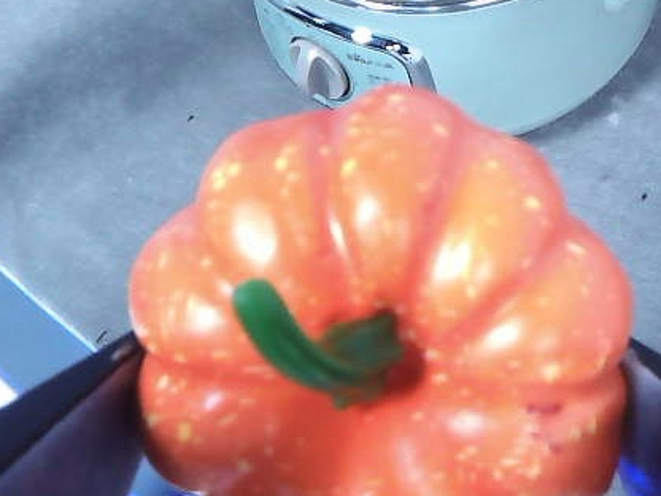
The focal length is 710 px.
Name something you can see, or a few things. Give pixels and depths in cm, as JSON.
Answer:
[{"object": "pumpkin", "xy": [382, 334], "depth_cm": 9.1}]

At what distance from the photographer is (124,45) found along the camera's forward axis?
545mm

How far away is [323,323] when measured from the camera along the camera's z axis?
9.3cm

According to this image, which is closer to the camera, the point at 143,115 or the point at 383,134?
the point at 383,134

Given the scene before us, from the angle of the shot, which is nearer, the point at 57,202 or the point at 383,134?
the point at 383,134

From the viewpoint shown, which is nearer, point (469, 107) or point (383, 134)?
point (383, 134)

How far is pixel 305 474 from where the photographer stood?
83 mm

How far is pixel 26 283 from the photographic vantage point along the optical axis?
1.555 ft

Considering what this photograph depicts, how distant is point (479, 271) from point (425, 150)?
1.8 centimetres

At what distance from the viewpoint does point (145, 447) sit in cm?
10.3

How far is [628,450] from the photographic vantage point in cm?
10.1

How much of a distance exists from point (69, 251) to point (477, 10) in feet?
0.998

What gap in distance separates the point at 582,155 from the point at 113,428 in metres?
0.386

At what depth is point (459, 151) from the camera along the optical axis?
0.100m

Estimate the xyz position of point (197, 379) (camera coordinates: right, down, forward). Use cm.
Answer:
(-1.7, 1.7, 9.7)

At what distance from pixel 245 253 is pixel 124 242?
396 mm

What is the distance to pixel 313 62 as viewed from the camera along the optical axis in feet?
1.222

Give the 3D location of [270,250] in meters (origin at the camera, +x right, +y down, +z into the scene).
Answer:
(-0.008, 0.000, 0.094)
